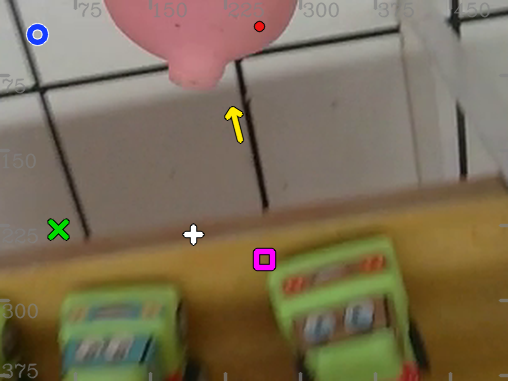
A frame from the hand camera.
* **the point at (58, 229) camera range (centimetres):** 36.1
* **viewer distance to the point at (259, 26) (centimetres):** 8.2
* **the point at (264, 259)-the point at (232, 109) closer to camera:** point at (264, 259)
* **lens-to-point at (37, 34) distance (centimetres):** 30.7
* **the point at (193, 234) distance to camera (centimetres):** 16.9
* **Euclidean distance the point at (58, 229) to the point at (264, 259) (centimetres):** 22.4
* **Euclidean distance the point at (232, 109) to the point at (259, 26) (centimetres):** 24.1
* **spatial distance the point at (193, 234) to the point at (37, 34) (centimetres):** 18.5
